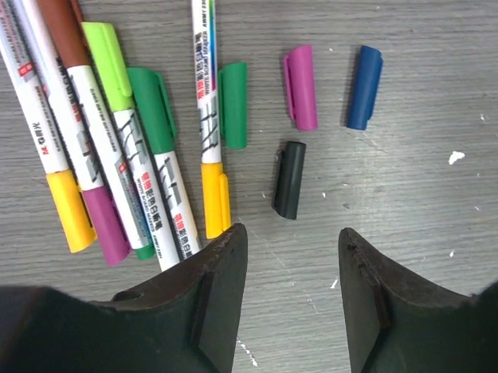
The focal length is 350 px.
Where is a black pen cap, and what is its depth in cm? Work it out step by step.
Location: (291, 157)
Edge pixels: (283, 216), (294, 141)
Size in pixels = sqrt((294 - 283)^2 + (216 - 141)^2) = 76 px
Physical size ≈ 4.0 cm
Depth = focal length * physical size / size in pixels = 350 * 4.0 / 76 = 18.4 cm
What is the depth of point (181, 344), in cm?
6.4
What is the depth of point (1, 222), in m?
0.18
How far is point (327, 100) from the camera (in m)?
0.18
